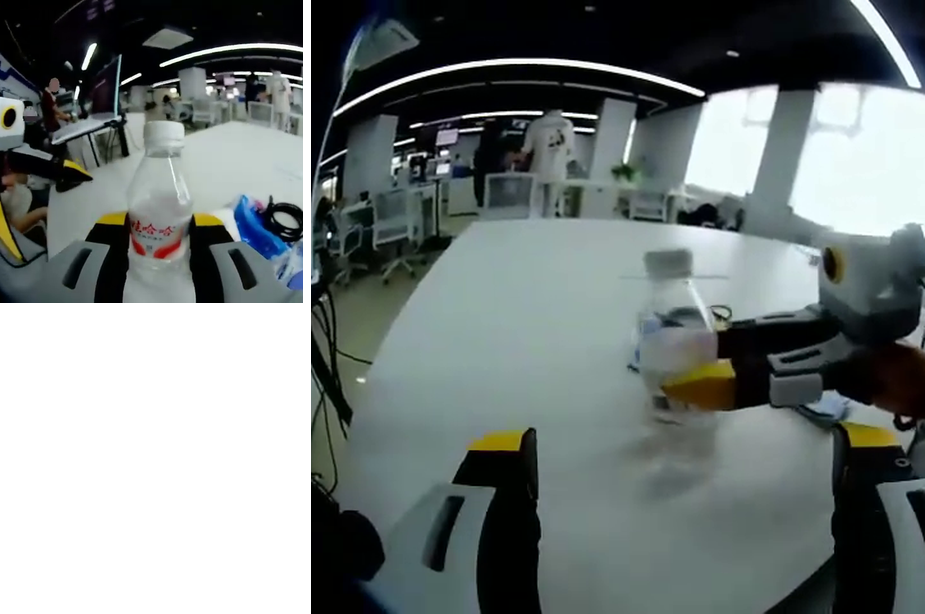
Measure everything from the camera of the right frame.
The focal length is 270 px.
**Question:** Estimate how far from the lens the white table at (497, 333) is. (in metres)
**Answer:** 0.36

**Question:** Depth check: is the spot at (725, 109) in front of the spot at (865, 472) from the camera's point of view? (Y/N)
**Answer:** N.

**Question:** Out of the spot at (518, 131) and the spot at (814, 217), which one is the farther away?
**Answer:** spot at (518, 131)

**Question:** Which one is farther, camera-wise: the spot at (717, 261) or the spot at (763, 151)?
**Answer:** spot at (763, 151)

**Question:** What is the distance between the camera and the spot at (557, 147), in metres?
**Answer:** 2.26

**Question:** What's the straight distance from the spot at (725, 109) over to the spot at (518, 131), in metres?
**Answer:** 2.94

